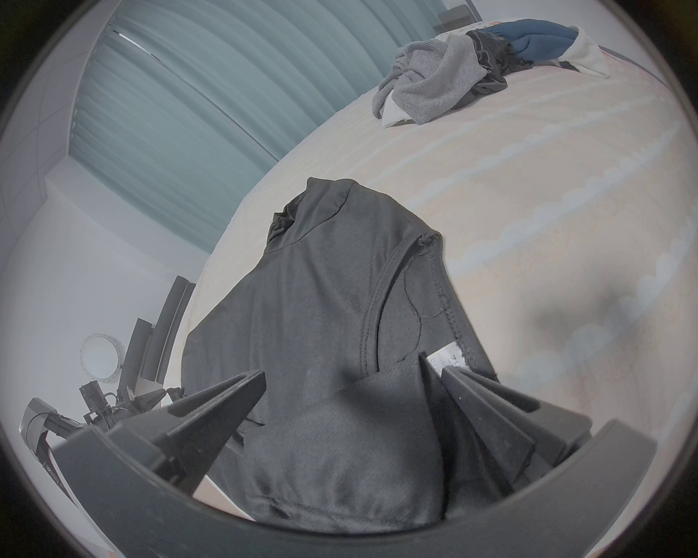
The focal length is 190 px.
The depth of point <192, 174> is 126.1 centimetres.
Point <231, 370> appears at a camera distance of 20.4 centimetres.
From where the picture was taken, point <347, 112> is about 66.1 centimetres away.
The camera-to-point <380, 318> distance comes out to 12.6 centimetres.
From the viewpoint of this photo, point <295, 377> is 14.2 centimetres away.
